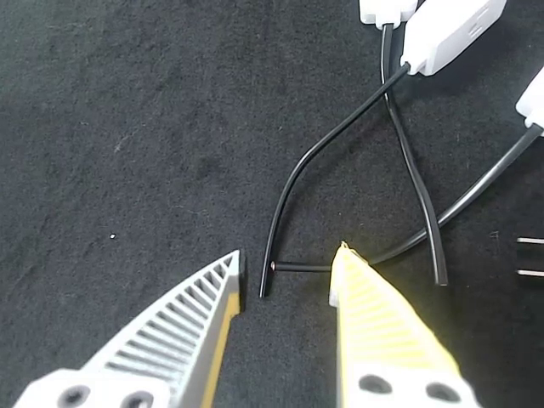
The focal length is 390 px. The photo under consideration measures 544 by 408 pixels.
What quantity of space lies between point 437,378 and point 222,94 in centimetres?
17.4

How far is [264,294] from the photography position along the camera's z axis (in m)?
0.176

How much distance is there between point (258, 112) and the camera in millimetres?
203

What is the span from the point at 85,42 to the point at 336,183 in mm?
179

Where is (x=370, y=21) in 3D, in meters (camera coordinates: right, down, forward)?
(0.055, -0.092, 0.200)

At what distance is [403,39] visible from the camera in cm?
19.5

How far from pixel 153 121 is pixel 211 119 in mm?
34

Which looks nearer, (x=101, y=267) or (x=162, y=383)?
(x=162, y=383)

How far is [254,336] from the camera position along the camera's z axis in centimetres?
17.4

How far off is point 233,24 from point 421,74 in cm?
10.7

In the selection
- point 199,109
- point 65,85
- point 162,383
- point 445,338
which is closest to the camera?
point 162,383

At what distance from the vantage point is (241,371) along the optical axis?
17.1cm

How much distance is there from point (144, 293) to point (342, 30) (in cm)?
17.0

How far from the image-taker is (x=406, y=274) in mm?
168

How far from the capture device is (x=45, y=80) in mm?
239

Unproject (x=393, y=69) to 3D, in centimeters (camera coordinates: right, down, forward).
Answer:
(6.5, -6.5, 19.4)

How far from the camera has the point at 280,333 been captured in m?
0.172

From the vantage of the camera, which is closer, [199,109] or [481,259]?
[481,259]

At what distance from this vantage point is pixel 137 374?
3.25 inches

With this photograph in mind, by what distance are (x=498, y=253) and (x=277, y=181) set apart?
0.101 meters

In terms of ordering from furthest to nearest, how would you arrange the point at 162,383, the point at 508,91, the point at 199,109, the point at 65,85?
the point at 65,85
the point at 199,109
the point at 508,91
the point at 162,383

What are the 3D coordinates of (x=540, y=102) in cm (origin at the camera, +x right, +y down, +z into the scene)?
(11.6, -4.1, 16.1)

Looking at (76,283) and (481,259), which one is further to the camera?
(76,283)
